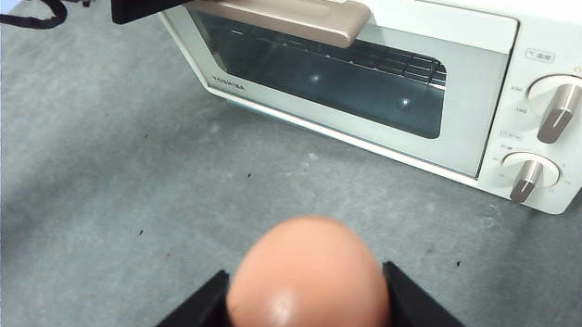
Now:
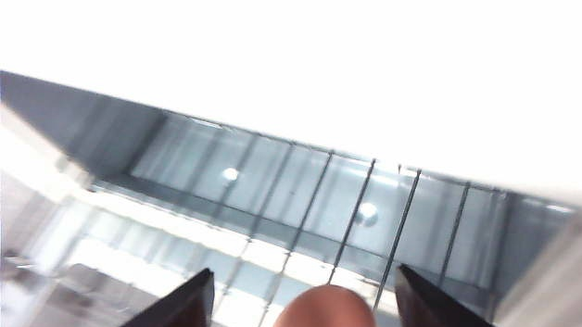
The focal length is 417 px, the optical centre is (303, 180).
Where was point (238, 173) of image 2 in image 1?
[321, 77]
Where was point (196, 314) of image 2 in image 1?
on the gripper
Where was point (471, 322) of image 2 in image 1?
on the gripper
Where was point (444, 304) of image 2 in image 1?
on the gripper
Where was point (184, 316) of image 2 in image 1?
on the gripper
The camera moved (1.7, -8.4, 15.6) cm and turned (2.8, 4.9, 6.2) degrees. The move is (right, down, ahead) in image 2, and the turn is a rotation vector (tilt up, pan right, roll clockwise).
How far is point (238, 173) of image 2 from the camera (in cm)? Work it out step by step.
Same point in image 1: (321, 77)
Lens distortion: small
Without the rotation = (321, 77) rotated by (-2.8, -4.9, -6.2) degrees = (275, 99)
Disparity in y = 99 − 173 = -74 px
Pixels from centre = 99 − 180 = -81 px
Depth = (focal length × move down − pixels from centre × move ahead) ÷ disparity = (417 × (-8.4) − (-81) × 15.6) ÷ (-74) = (-3502.8 − (-1263.6)) ÷ (-74) = -2239.2 ÷ (-74) = 30.3 cm
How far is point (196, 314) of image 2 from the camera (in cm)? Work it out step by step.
Same point in image 1: it moves with the camera, so can't triangulate
Depth by eye ≈ 10.5 cm
